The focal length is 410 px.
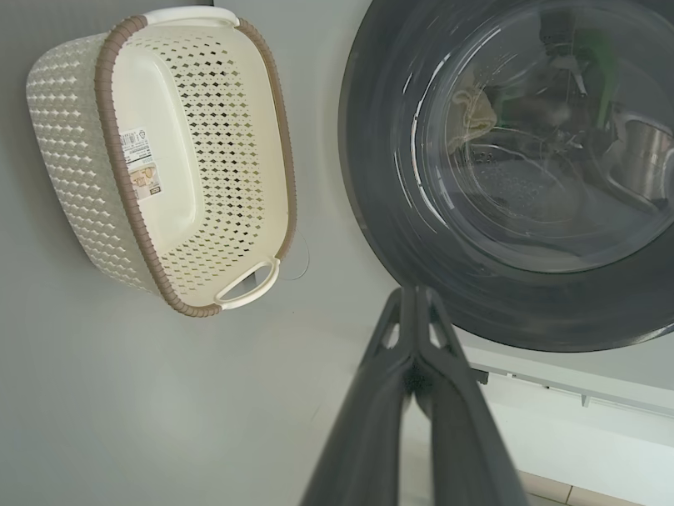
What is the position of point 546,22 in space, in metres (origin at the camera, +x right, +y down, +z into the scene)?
(0.215, -0.241, 0.380)

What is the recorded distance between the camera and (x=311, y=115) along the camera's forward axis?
1.685 ft

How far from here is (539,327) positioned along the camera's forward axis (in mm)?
464

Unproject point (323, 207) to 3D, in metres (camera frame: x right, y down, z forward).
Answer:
(-0.016, -0.061, 0.561)

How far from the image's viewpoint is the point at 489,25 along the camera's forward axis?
0.405 meters

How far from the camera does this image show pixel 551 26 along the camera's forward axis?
0.380m

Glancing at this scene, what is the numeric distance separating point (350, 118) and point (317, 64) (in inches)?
3.31

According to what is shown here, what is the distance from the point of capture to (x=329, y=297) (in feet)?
2.023

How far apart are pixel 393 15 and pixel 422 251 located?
0.901 ft

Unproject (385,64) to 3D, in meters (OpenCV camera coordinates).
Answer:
(0.053, -0.207, 0.438)

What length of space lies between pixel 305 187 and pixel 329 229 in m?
0.066

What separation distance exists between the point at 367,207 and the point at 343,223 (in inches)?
2.87

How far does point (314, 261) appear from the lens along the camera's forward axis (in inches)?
23.69

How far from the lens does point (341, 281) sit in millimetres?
598

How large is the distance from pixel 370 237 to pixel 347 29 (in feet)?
0.794

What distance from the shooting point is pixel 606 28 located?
13.87 inches

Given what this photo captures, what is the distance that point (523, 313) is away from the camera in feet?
1.547
